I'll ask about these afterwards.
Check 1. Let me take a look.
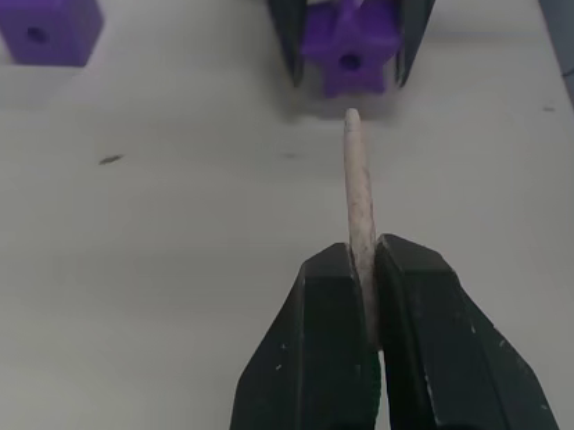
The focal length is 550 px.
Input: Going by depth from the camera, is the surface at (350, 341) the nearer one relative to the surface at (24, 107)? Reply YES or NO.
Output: YES
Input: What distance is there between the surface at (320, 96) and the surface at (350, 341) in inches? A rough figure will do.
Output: Roughly 6 inches
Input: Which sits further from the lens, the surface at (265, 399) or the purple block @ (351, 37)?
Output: The purple block @ (351, 37)
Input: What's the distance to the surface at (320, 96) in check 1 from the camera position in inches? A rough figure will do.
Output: Roughly 8 inches
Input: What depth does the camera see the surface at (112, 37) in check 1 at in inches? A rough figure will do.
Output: Roughly 9 inches
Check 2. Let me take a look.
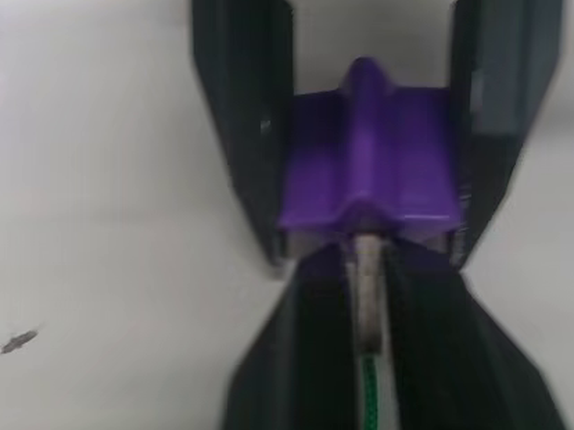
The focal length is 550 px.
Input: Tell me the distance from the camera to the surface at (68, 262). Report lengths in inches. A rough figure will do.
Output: Roughly 5 inches
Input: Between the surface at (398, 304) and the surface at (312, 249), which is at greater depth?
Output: The surface at (312, 249)
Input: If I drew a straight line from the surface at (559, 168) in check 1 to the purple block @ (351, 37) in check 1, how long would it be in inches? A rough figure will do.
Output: Roughly 3 inches
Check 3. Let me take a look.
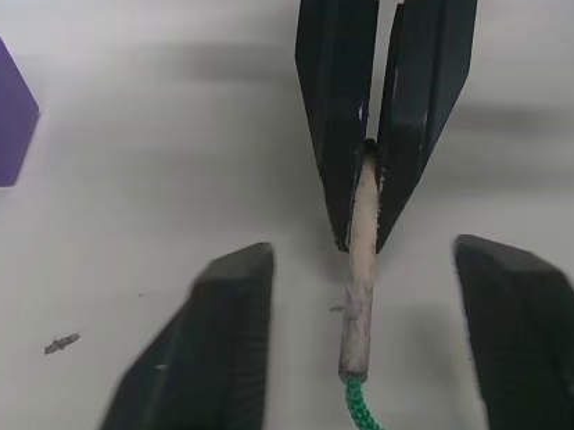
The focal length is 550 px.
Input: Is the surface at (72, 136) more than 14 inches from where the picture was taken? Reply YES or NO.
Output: NO
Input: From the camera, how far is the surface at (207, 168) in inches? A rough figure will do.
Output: Roughly 6 inches
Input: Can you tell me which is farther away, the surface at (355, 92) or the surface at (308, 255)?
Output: The surface at (308, 255)
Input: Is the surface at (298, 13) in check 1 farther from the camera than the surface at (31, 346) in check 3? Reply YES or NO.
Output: YES
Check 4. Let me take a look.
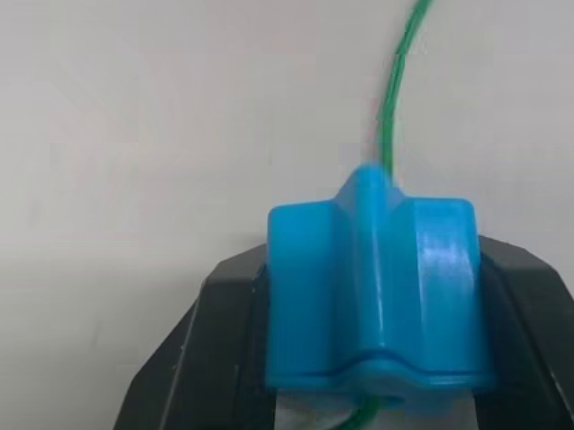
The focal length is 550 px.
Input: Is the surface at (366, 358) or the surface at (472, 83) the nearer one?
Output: The surface at (366, 358)
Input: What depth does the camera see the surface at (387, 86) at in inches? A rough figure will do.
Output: Roughly 5 inches
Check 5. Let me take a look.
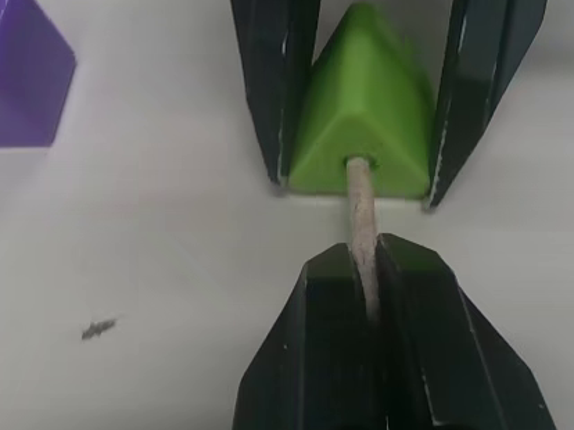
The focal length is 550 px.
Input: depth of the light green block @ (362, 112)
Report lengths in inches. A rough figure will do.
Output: Roughly 4 inches
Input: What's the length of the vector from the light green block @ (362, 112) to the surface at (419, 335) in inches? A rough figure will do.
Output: Roughly 2 inches
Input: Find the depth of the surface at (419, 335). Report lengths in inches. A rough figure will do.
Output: Roughly 3 inches
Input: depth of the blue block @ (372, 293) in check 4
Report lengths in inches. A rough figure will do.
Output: Roughly 3 inches
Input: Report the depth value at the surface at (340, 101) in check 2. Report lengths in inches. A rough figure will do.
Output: Roughly 4 inches
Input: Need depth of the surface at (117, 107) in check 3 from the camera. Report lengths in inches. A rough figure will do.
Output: Roughly 7 inches
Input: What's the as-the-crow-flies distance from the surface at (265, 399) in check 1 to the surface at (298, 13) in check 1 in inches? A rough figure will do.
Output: Roughly 6 inches
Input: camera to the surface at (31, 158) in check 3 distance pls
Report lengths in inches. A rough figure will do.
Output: Roughly 6 inches
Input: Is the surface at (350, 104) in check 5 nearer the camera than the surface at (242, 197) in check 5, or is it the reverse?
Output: The surface at (350, 104) in check 5
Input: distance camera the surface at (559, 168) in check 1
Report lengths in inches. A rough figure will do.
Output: Roughly 7 inches
